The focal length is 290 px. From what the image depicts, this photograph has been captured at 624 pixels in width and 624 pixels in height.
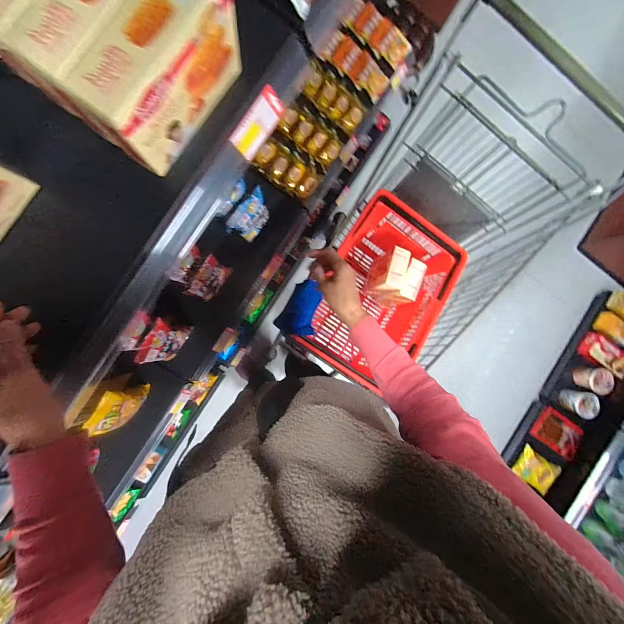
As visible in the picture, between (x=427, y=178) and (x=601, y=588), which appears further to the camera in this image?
(x=427, y=178)

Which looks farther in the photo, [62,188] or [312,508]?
[62,188]

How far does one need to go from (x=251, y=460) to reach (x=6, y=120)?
1.665 feet

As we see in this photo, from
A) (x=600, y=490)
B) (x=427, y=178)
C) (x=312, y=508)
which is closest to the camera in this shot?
(x=312, y=508)

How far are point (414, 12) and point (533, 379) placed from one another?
178.4cm

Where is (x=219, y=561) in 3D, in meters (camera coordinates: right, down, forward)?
(-0.062, 0.168, 0.196)

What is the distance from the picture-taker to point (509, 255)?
80.3 cm

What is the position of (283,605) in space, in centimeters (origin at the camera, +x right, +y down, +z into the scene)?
(-1.5, 15.4, 15.3)

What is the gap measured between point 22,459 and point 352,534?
328 mm

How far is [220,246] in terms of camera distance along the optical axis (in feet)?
3.382

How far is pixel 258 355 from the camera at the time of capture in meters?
1.273

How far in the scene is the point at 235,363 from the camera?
124.5cm

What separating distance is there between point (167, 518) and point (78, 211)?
18.77 inches

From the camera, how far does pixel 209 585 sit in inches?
7.41

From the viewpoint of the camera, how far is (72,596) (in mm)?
286

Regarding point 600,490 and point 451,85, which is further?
point 600,490

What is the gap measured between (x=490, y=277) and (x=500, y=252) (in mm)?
113

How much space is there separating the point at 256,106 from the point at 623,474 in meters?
1.676

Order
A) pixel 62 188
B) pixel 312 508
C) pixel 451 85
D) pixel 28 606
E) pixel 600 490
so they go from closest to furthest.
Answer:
1. pixel 312 508
2. pixel 28 606
3. pixel 62 188
4. pixel 451 85
5. pixel 600 490

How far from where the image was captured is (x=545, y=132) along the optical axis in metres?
0.603

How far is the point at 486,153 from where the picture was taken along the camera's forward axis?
696 millimetres

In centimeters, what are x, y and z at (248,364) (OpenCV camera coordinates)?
(-27.7, 22.9, 126.2)

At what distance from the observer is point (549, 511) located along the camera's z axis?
24.6 cm
